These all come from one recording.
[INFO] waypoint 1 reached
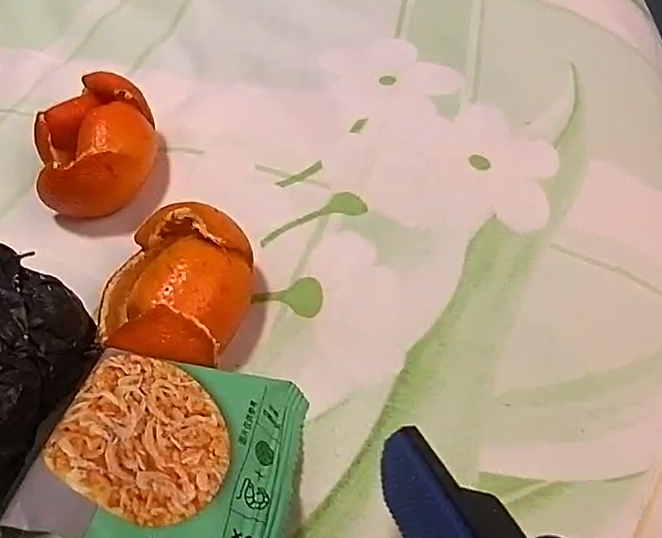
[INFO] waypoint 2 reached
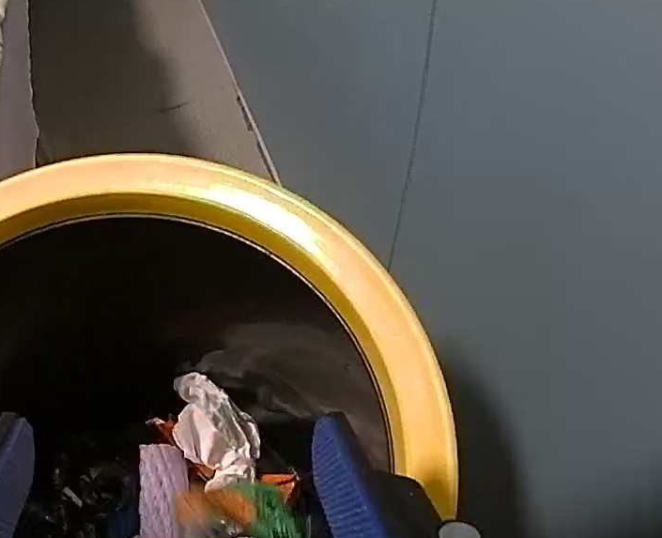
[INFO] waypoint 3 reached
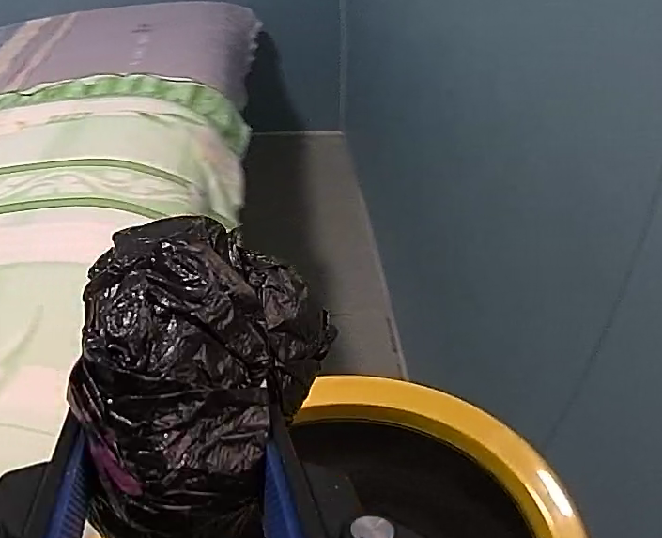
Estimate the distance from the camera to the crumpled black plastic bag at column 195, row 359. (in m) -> 0.101
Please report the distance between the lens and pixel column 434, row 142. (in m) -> 0.891
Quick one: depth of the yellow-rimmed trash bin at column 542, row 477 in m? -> 0.311
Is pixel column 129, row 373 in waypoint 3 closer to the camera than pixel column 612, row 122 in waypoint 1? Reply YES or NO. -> YES.
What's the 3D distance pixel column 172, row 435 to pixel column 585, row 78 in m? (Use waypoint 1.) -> 0.256
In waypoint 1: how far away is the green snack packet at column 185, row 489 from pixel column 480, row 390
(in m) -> 0.097
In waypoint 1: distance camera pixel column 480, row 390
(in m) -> 0.175
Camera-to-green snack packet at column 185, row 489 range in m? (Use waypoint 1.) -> 0.121
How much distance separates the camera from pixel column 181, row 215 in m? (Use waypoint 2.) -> 0.247
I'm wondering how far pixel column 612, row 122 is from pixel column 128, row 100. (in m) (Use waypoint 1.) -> 0.220
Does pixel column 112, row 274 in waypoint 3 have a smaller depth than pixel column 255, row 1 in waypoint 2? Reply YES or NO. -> YES.
